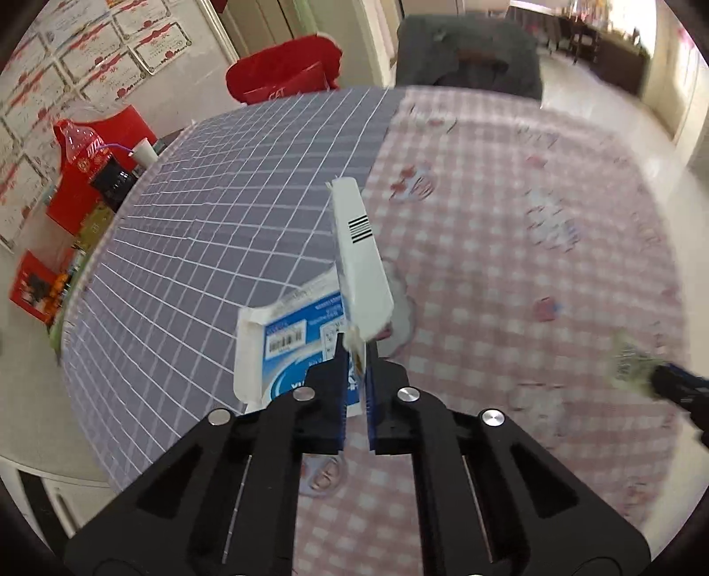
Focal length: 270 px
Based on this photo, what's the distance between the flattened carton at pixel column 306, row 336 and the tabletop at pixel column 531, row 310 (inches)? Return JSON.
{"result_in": 8}
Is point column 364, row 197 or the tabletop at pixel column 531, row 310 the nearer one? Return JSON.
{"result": "tabletop at pixel column 531, row 310"}
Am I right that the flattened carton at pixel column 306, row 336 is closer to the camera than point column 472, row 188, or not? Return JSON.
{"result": true}
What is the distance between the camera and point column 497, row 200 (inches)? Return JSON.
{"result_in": 10}
